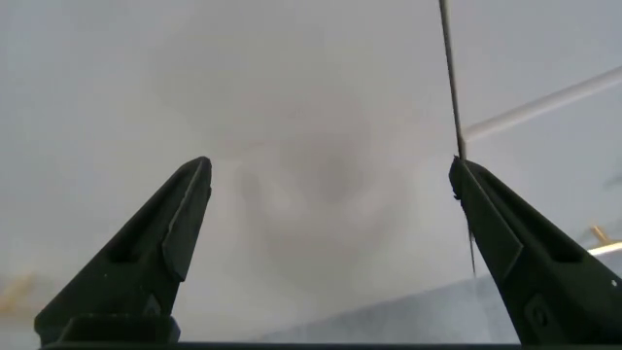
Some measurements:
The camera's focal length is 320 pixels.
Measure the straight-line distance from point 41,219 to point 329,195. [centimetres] approx. 16.6 centimetres
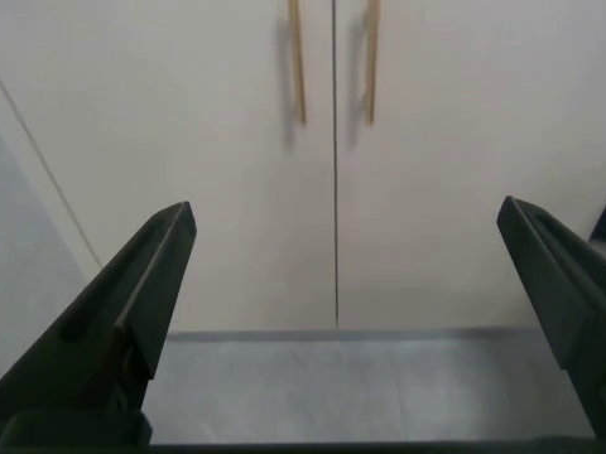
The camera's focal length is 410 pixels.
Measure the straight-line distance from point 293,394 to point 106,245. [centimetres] approx. 44.9 centimetres
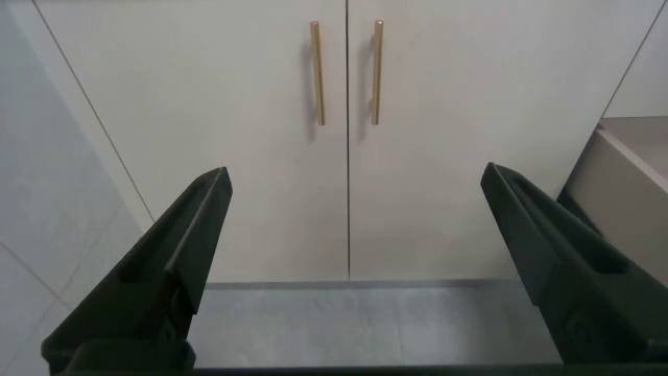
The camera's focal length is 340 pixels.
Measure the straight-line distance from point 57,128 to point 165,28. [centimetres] approx. 23.6 centimetres
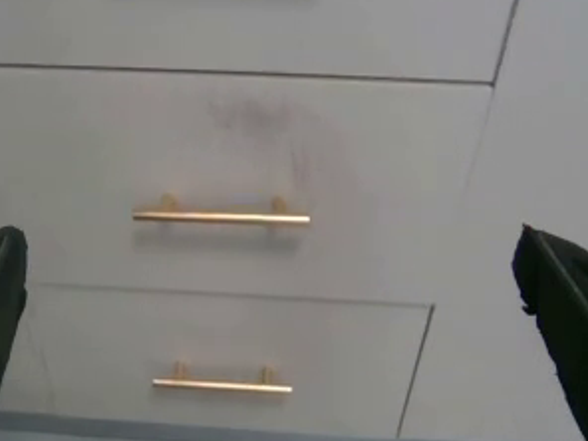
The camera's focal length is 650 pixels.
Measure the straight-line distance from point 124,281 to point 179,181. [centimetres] approx. 12.6 centimetres
